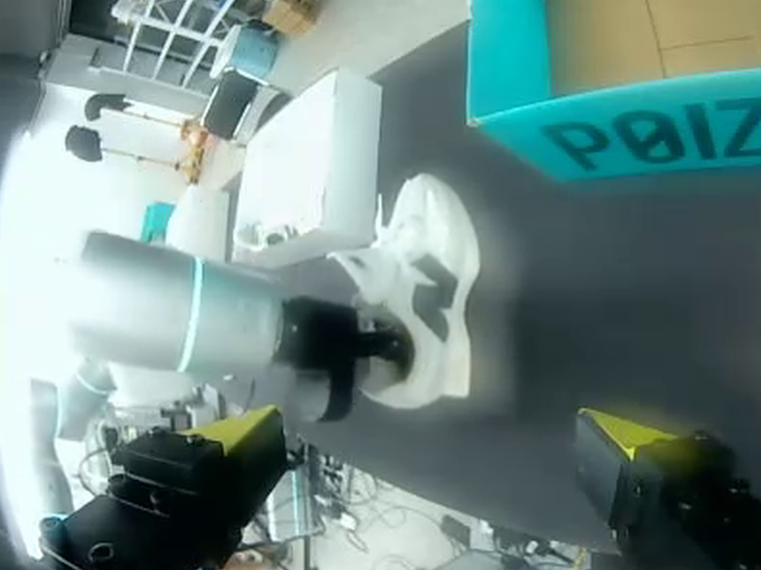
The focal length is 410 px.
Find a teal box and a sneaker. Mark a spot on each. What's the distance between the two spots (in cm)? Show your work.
Teal box: at (719, 101), depth ≈ 20.5 cm
Sneaker: at (419, 272), depth ≈ 46.0 cm
Gap across the image ≈ 23.7 cm
Depth gap = 46.0 − 20.5 = 25.5 cm
Total distance = √(gap across the image² + depth gap²) = √(23.7² + 25.5²) = 34.8 cm
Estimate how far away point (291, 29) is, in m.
2.824
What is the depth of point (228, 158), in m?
3.587
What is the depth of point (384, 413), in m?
0.572
